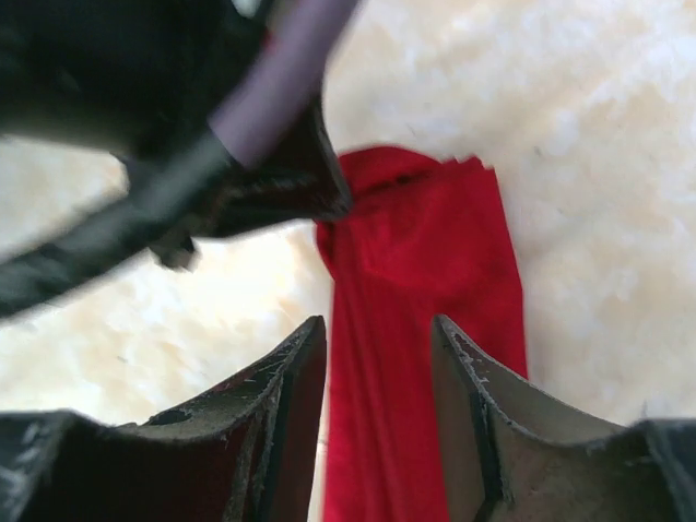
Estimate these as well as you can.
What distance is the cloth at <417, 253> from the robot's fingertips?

roughly 8.2 centimeters

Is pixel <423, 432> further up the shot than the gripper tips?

no

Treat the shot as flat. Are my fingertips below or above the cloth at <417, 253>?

below

